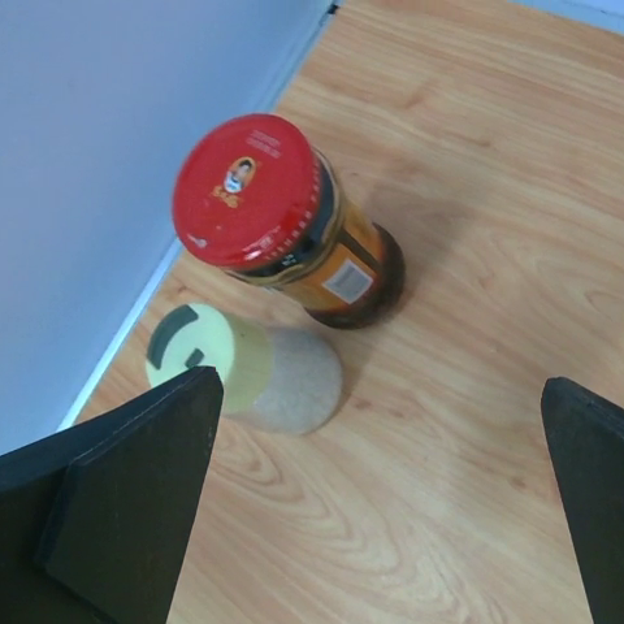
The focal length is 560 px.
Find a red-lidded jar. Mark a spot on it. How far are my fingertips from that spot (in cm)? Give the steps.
Where the fingertips would meet: at (379, 387), depth ≈ 14.9 cm
Red-lidded jar: at (269, 224), depth ≈ 21.6 cm
Ahead = object depth − fingertip depth = 21.6 − 14.9 = 6.7 cm
Right of the fingertips ≈ -4.2 cm
Down from the fingertips ≈ -5.4 cm
Total distance = √(ahead² + right² + down²) = √(6.7² + (-4.2)² + (-5.4)²) = 9.6 cm
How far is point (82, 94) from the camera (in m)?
0.346
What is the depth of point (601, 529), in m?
0.109
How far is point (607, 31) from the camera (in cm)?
33.2
